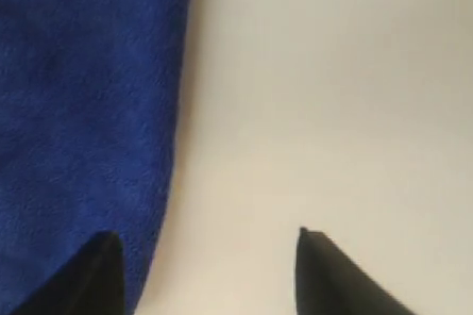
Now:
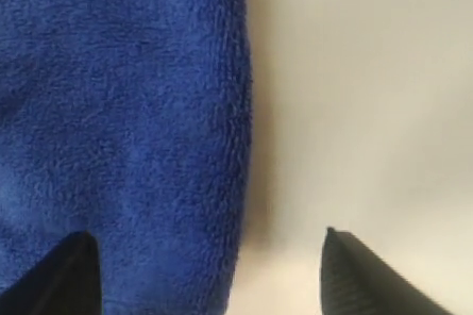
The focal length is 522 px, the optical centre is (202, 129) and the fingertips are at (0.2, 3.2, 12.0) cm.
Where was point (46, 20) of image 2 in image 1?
[39, 110]
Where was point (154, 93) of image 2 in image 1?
[106, 170]
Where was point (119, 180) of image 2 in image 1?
[70, 226]
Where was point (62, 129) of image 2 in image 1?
[34, 184]
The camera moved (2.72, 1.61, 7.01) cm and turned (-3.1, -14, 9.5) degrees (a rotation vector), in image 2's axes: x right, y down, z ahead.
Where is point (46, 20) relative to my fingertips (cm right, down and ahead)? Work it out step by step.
Same point in image 1: (39, 110)
Lens distortion: small
Without the rotation = (39, 110) rotated by (3.1, 14, -9.5) degrees = (168, 99)
Disparity in x = 168 - 46 = 122 px
Pixels from centre = 168 - 202 = -34 px
Depth = (focal length * move right - pixels from centre * move ahead) / disparity = (522 * 2.72 - (-34) * 7.01) / 122 = (1419.84 - (-238.34)) / 122 = 1658.18 / 122 = 13.6 cm
Right of the camera = (x - centre x) * depth / focal length = (46 - 202) * 13.6 / 522 = -4.1 cm
Down from the camera = (y - centre y) * depth / focal length = (20 - 129) * 13.6 / 522 = -2.8 cm
Offset = (right, down, depth) - fingertips = (-4.1, -2.8, 13.6) - (0.2, 3.2, 12.0) = (-4.3, -6.0, 1.6) cm
Between the fingers? no
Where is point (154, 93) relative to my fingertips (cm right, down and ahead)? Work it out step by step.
Same point in image 1: (106, 170)
Lens distortion: small
Without the rotation = (106, 170) rotated by (3.1, 14, -9.5) degrees = (240, 146)
Disparity in x = 240 - 154 = 86 px
Pixels from centre = 240 - 202 = 38 px
Depth = (focal length * move right - pixels from centre * move ahead) / disparity = (522 * 2.72 - 38 * 7.01) / 86 = (1419.84 - 266.38) / 86 = 1153.46 / 86 = 13.4 cm
Right of the camera = (x - centre x) * depth / focal length = (154 - 202) * 13.4 / 522 = -1.2 cm
Down from the camera = (y - centre y) * depth / focal length = (93 - 129) * 13.4 / 522 = -0.9 cm
Offset = (right, down, depth) - fingertips = (-1.2, -0.9, 13.4) - (0.2, 3.2, 12.0) = (-1.4, -4.1, 1.4) cm
Between the fingers? no
